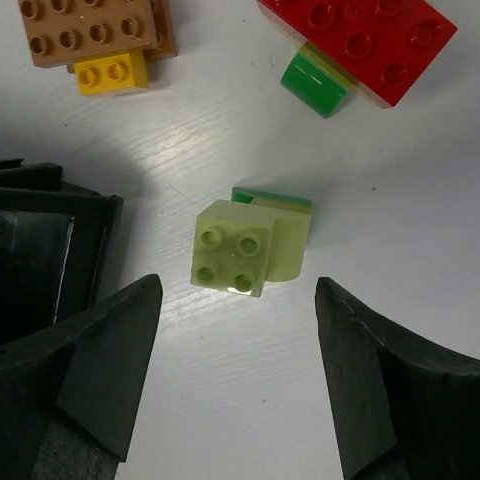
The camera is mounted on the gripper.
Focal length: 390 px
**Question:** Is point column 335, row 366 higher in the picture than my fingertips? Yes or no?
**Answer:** No

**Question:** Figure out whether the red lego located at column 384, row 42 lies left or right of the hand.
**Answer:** right

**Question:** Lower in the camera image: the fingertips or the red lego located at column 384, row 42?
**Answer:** The fingertips

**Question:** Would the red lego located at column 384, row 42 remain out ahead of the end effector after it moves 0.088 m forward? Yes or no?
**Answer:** No

